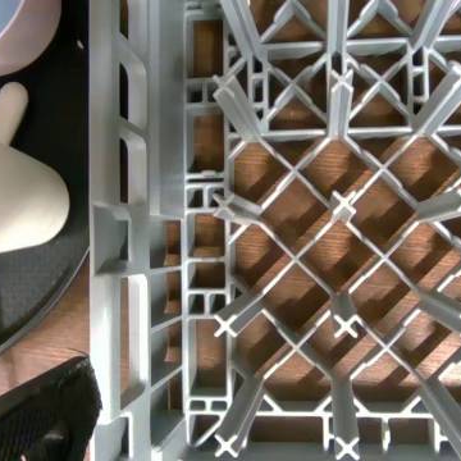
> What move do the gripper fingers need, in their own frame, to reach the white fork?
19.5cm to the left; 3.7cm up; 22.3cm forward
